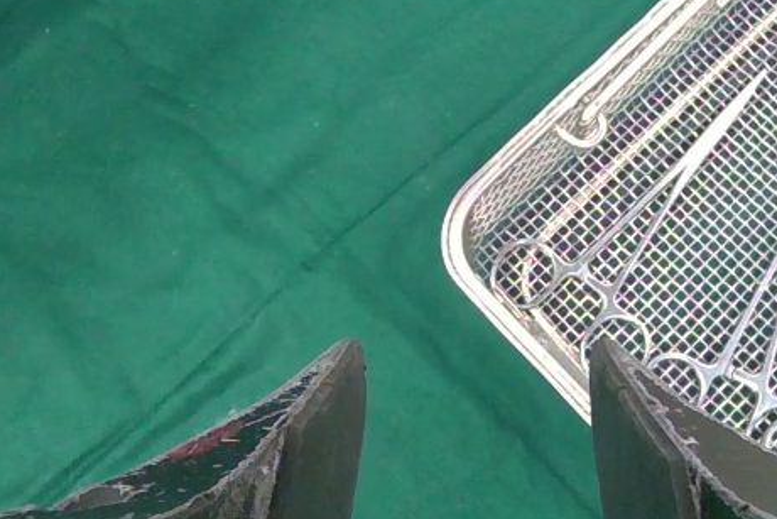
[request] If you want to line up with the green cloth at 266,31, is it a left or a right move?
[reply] Left for the green cloth at 266,31.
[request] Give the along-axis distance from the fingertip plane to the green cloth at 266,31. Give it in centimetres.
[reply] 22.1 centimetres.
